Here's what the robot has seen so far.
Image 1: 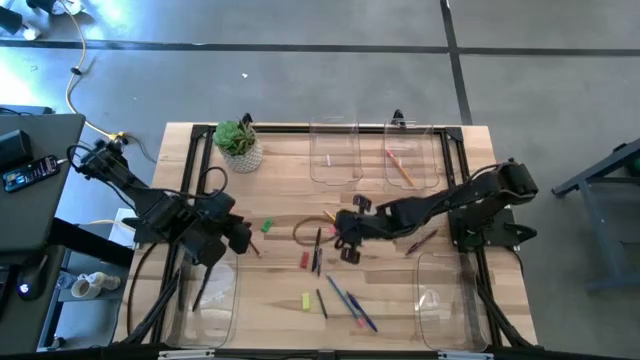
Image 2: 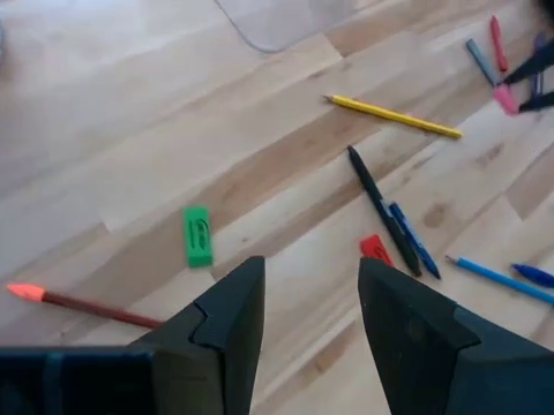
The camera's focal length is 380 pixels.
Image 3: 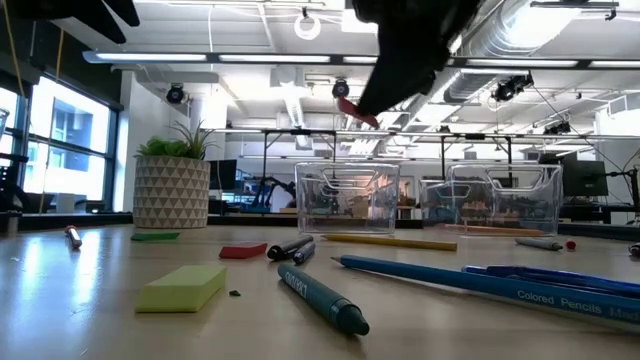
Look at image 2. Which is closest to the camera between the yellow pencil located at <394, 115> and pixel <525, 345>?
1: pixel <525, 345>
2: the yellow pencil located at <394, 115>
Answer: 1
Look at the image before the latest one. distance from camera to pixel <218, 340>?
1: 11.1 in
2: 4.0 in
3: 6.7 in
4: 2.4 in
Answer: 4
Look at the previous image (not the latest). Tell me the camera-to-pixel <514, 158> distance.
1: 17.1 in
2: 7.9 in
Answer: 1
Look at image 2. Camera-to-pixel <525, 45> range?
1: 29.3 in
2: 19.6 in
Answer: 2
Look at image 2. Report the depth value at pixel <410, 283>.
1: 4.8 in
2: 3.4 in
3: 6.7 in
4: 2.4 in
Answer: 2
